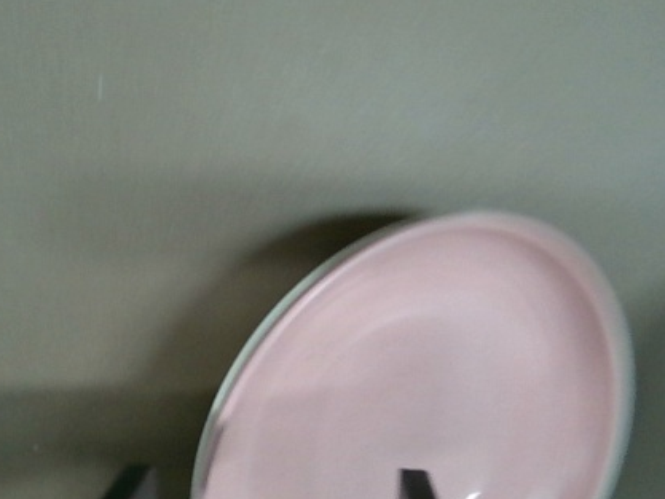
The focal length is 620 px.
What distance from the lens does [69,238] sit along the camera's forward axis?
0.191 meters

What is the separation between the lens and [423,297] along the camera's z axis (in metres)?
0.224

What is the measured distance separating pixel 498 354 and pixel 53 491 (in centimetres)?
17.0

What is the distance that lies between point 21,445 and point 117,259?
6.9cm

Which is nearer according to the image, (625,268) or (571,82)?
(571,82)

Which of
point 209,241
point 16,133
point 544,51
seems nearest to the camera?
point 16,133

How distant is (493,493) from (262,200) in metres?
0.157

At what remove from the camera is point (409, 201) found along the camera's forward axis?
237 millimetres

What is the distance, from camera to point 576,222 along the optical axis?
27.0 centimetres

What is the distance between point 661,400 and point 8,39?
12.70 inches

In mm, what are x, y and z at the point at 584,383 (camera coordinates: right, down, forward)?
(104, 56, 256)

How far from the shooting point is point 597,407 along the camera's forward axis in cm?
25.8

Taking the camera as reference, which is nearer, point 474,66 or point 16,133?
point 16,133

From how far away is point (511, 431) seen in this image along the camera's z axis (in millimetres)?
254

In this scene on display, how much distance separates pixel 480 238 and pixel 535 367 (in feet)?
0.223

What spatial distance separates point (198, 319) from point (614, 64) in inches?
7.89

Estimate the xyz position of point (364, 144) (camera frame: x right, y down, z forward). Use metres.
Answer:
(0.011, -0.038, 0.226)

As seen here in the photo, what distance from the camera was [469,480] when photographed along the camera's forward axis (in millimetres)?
250

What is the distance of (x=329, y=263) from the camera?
0.641 ft

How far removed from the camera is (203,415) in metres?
0.217

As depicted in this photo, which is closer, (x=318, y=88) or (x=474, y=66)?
(x=318, y=88)

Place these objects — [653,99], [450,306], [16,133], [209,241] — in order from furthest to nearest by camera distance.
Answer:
[653,99]
[450,306]
[209,241]
[16,133]

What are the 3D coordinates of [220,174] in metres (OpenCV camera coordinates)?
(-0.037, -0.025, 0.207)
